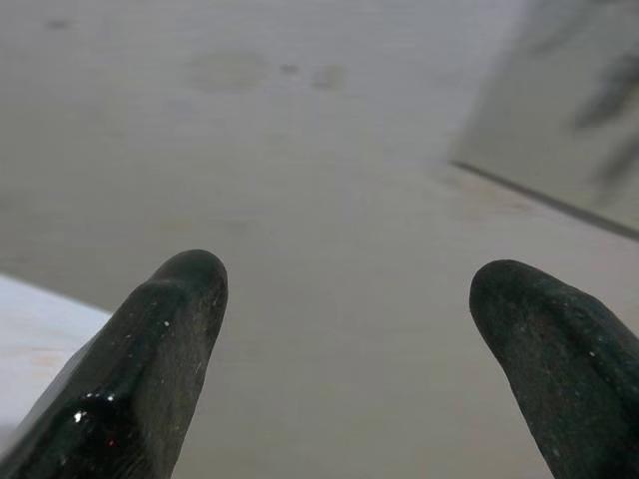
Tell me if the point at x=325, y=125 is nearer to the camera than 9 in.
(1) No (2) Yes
1
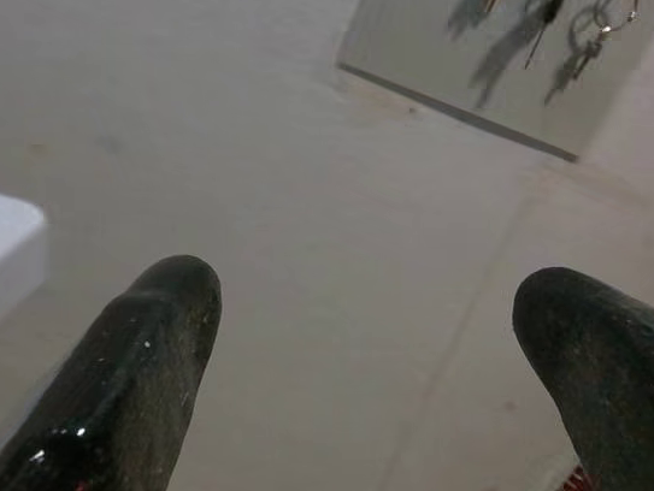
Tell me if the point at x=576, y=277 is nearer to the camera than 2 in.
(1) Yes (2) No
2
